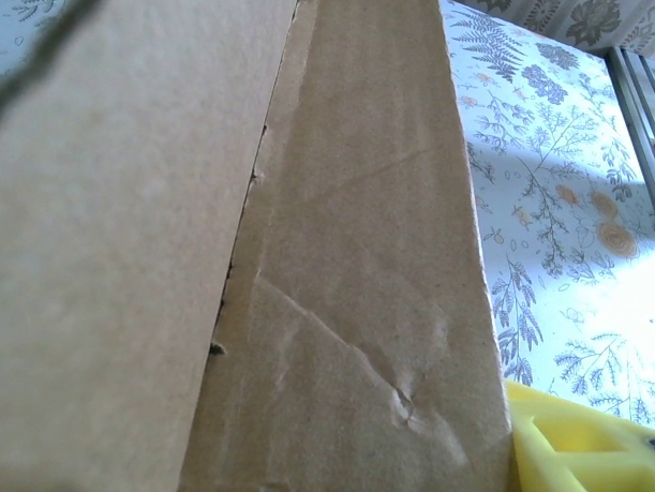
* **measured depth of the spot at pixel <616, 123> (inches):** 18
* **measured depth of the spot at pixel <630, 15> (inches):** 22
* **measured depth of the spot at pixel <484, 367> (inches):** 3
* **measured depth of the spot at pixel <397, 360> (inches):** 3
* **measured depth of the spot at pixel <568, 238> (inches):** 13
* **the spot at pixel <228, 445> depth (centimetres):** 6
